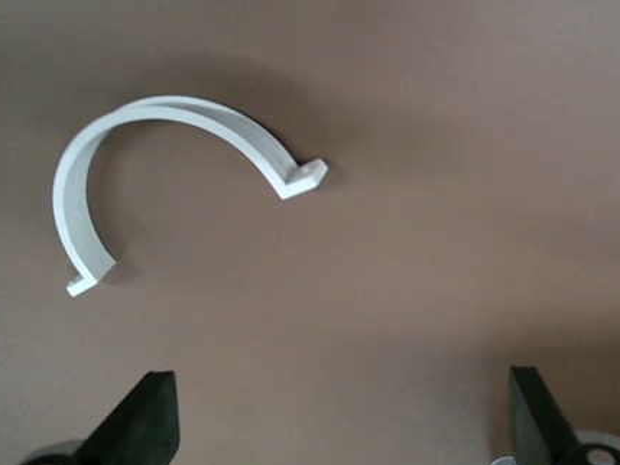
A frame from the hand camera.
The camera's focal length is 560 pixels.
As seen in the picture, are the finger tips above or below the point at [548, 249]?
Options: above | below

below

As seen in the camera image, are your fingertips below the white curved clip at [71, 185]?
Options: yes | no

yes

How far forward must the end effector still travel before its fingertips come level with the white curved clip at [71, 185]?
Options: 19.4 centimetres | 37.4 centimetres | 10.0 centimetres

19.4 centimetres

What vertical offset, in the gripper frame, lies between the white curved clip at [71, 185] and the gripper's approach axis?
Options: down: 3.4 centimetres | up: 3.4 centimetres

up: 3.4 centimetres

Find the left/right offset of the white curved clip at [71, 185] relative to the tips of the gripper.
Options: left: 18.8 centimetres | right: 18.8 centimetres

left: 18.8 centimetres

